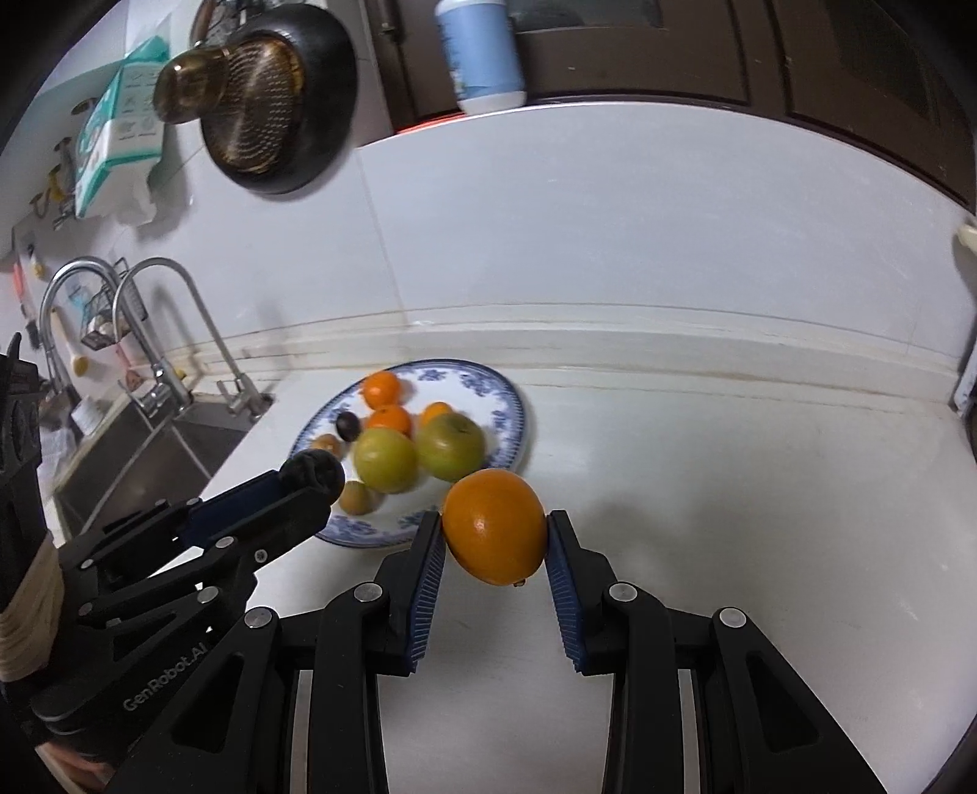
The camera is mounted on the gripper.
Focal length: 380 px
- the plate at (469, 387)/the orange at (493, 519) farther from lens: plate
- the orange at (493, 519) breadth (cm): 3.2
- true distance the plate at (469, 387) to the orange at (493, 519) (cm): 25.5
